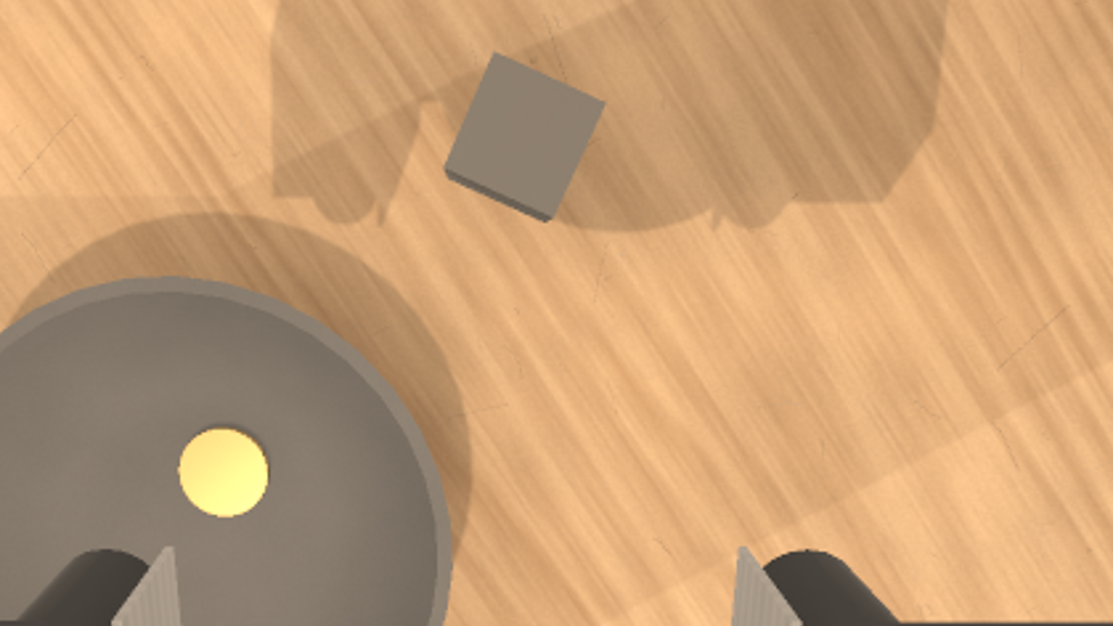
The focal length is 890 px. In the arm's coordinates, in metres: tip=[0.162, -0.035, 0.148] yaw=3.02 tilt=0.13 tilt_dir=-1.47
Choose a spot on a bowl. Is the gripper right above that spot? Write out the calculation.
Bowl: pixel (115, 441)
Going straight down, the gripper lands at: (466, 440)
Gap right in the image ≈ -0.079 m
Gap up in the image ≈ -0.001 m
Image right, in the arm's axes = (cos(yaw), sin(yaw)) = (cos(3.02), sin(3.02)) = (-0.993, 0.121)
Image up, in the arm's axes = (-sin(yaw), cos(yaw)) = (-0.121, -0.993)
Move = gap right · image right + gap up · image up = -0.079 · (-0.993, 0.121) + (-0.001) · (-0.121, -0.993) = (0.079, -0.009) m
Goal = tip + move = (0.162, -0.035) + (0.079, -0.009) = (0.241, -0.044) m
Distance to move = √(0.079² + (-0.009)²) = 0.080 m
Lined up (within 0.02 m)? 0.080 ≥ 0.02, so no
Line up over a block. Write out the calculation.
Block: pixel (523, 139)
Going straight down, the gripper lands at: (466, 440)
Gap right in the image ≈ 0.011 m
Gap up in the image ≈ 0.062 m
Image right, in the arm's axes = (cos(yaw), sin(yaw)) = (cos(3.02), sin(3.02)) = (-0.993, 0.121)
Image up, in the arm's axes = (-sin(yaw), cos(yaw)) = (-0.121, -0.993)
Move = gap right · image right + gap up · image up = 0.011 · (-0.993, 0.121) + 0.062 · (-0.121, -0.993) = (-0.018, -0.060) m
Goal = tip + move = (0.162, -0.035) + (-0.018, -0.060) = (0.144, -0.095) m
Distance to move = √((-0.018)² + (-0.060)²) = 0.063 m
Lined up to begin with (within 0.02 m)? 0.063 ≥ 0.02, so no
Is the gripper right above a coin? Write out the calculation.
Coin: pixel (223, 470)
Going straight down, the gripper lands at: (466, 440)
Gap right in the image ≈ -0.054 m
Gap up in the image ≈ -0.007 m
Image right, in the arm's axes = (cos(yaw), sin(yaw)) = (cos(3.02), sin(3.02)) = (-0.993, 0.121)
Image up, in the arm's axes = (-sin(yaw), cos(yaw)) = (-0.121, -0.993)
Move = gap right · image right + gap up · image up = -0.054 · (-0.993, 0.121) + (-0.007) · (-0.121, -0.993) = (0.054, 0.000) m
Goal = tip + move = (0.162, -0.035) + (0.054, 0.000) = (0.216, -0.035) m
Distance to move = √(0.054² + 0.000²) = 0.054 m
Lined up (within 0.02 m)? 0.054 ≥ 0.02, so no
